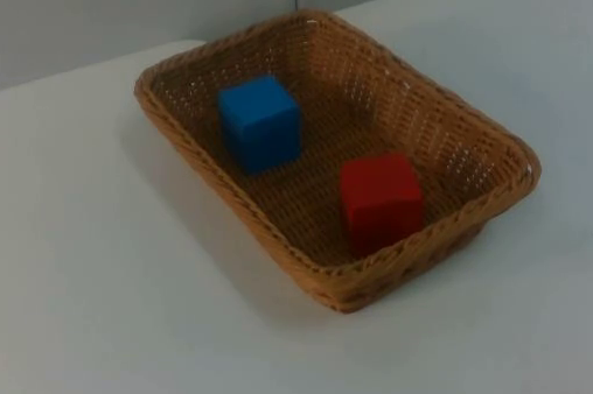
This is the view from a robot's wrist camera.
Query: Measuring horizontal pixel position from the image's left edge, is the red cube at [379, 189] nearer to that edge than the blue cube at [260, 117]?
Result: No.
Query: Would the claim that the blue cube at [260, 117] is larger than the basket at [367, 105] be incorrect for the real objects?
Result: Yes.
Query: Starting at the blue cube at [260, 117] in the picture, which horizontal direction leads away from the red cube at [379, 189], left or right?
Result: Left.
